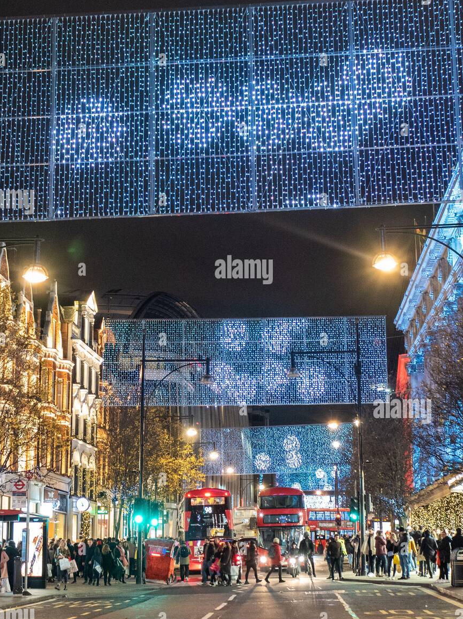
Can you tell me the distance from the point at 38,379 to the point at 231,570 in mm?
11918

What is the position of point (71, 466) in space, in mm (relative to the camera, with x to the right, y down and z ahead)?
(-10415, 10205, 66036)

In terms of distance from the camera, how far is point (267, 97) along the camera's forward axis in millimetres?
20978

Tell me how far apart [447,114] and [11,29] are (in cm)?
950

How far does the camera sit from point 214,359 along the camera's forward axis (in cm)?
5275

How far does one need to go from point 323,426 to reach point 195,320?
2970 centimetres

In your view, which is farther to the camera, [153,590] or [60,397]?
[60,397]

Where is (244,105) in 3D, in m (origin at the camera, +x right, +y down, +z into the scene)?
(0.26, -4.28, 21.05)

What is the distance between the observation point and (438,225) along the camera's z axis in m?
22.6

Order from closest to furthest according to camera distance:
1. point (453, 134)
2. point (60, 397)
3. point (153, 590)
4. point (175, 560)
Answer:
1. point (453, 134)
2. point (153, 590)
3. point (175, 560)
4. point (60, 397)

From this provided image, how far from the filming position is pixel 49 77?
21.6 meters

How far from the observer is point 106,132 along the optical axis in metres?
21.2

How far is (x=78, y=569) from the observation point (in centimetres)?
4403

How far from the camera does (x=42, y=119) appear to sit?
21.6 metres

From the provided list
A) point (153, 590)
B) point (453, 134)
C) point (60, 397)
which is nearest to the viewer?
point (453, 134)

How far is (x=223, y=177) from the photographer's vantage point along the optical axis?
2069cm

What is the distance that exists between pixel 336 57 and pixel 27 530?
18.8m

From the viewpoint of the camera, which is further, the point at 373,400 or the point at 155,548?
the point at 373,400

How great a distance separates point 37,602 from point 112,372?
26911 millimetres

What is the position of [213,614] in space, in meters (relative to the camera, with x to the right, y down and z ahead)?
(-0.40, 6.75, 22.43)

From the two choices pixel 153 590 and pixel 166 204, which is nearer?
pixel 166 204

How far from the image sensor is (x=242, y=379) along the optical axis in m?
51.9

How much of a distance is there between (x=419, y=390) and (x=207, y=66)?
4429 cm
